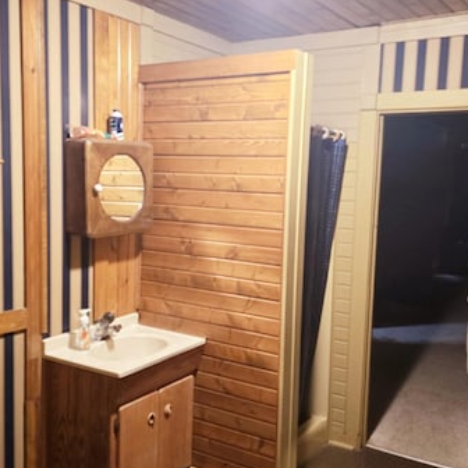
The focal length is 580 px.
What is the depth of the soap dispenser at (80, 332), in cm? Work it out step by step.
Edges: (80, 308), (80, 350)
Actual span ≈ 19.3 cm
Span in the image = 350 - 308 = 42 px
Distance from the camera = focal length · actual span / span in the image = 580 · 19.3 / 42 = 266.5 cm
